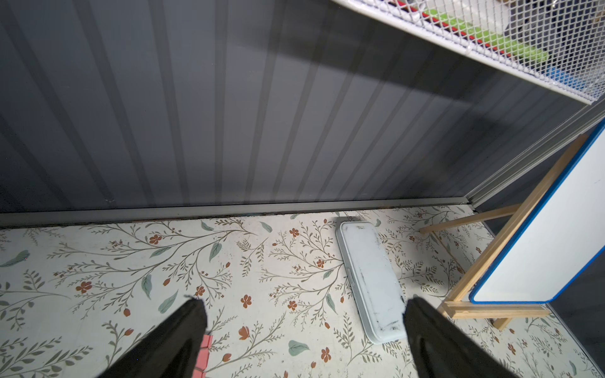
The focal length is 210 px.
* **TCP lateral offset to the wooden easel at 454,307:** right: 24.3 centimeters
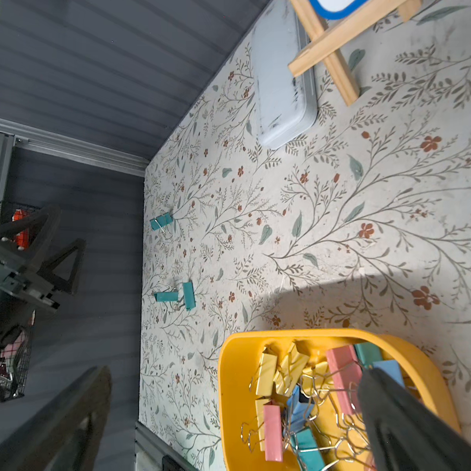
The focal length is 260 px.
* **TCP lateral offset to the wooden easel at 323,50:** right: 7.6 centimeters
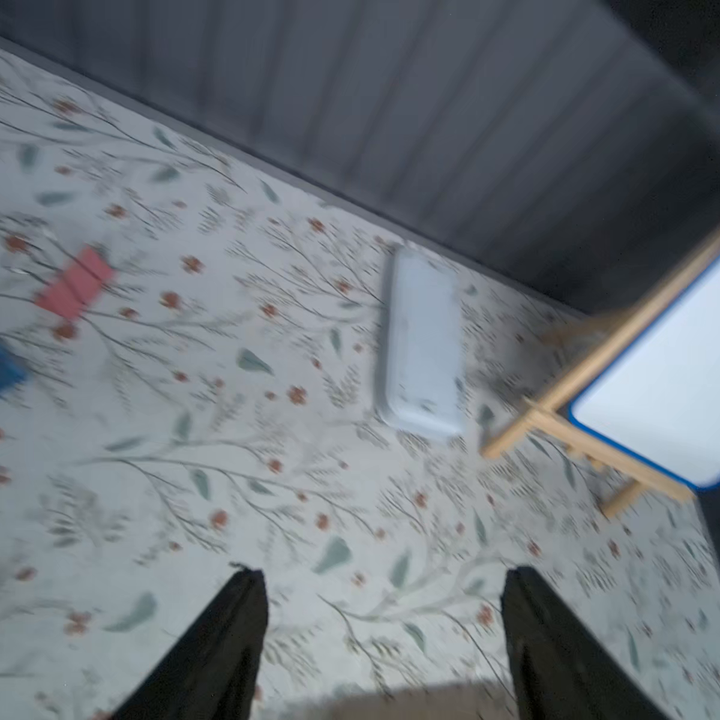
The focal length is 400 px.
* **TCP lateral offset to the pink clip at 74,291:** left: 21.9 centimeters
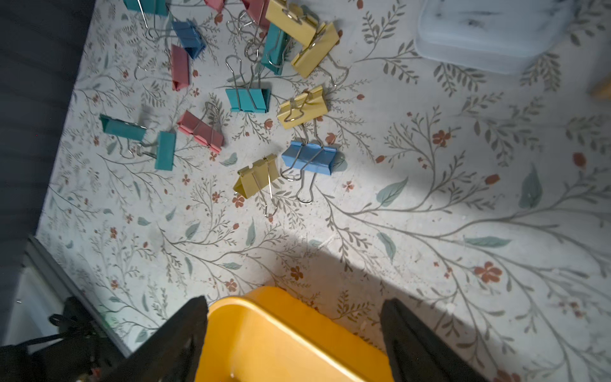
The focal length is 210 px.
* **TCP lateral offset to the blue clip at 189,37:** left: 14.7 centimeters
